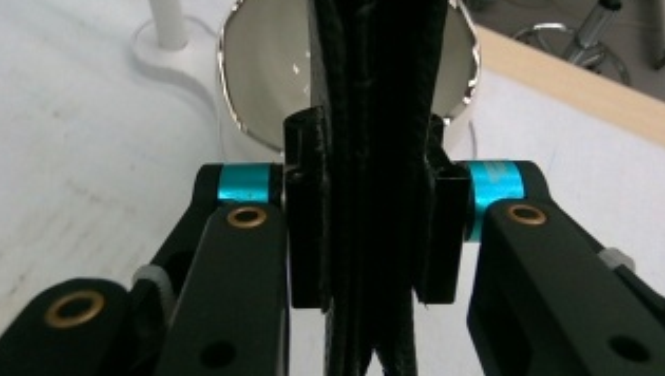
(1) At what distance from the camera does the wallet @ x=372, y=77 appear? Measure in inches. Answer in a sentence.
Solution: The wallet @ x=372, y=77 has a depth from the camera of 3.0 inches.
(2) At what distance from the camera does the bowl @ x=267, y=53 appear? Measure in inches. Answer in a sentence.
Solution: The distance between the camera and the bowl @ x=267, y=53 comes out to 10.0 inches.
(3) How much distance separates the camera from pixel x=537, y=151? Measure in inches. Answer in a sentence.
Solution: The depth at pixel x=537, y=151 is 12.6 inches.
(4) Distance of pixel x=592, y=24 from camera < 93 inches?
Solution: yes
(5) Roughly how far is pixel x=592, y=24 from the wallet @ x=372, y=77 in the actual scene? Measure in inches. Answer in a sentence.
Solution: The actual distance between pixel x=592, y=24 and the wallet @ x=372, y=77 is close to 45.2 inches.
(6) What is the true 3D distance from pixel x=281, y=294 to the bowl @ x=267, y=53? Measure in inches. Answer in a sentence.
Solution: The vector from pixel x=281, y=294 to the bowl @ x=267, y=53 has a length of 8.5 inches.
